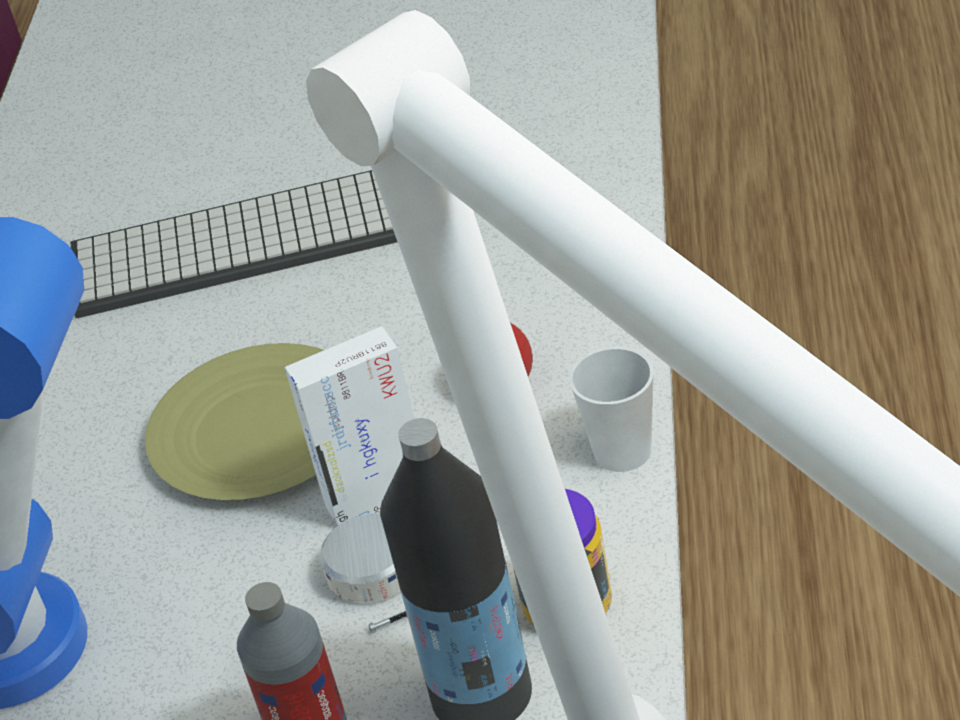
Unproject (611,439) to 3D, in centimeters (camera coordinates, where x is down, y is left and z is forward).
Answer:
(7.3, -12.1, 185.2)

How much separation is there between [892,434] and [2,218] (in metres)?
0.814

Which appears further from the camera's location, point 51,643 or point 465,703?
point 51,643

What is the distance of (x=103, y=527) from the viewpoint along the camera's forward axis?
1940 millimetres

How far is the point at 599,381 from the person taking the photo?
188.6cm

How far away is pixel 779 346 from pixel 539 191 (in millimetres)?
166

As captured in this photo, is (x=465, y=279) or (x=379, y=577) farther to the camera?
(x=379, y=577)

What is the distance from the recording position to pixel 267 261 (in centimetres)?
219.2

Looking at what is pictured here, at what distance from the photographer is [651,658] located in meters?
1.715

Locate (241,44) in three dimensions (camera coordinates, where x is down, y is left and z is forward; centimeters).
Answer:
(-40.3, 30.5, 256.4)

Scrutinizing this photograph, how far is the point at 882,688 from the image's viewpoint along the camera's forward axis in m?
2.487

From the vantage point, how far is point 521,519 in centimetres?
134.8

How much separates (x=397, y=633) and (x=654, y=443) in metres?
0.316

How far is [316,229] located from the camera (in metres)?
2.217

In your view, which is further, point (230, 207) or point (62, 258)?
point (230, 207)

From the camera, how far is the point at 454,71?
118.7 centimetres

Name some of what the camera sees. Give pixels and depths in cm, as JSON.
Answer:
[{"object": "box", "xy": [353, 420], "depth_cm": 181.8}, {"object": "bottle", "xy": [286, 660], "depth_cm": 161.2}]

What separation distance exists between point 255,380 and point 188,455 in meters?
0.118
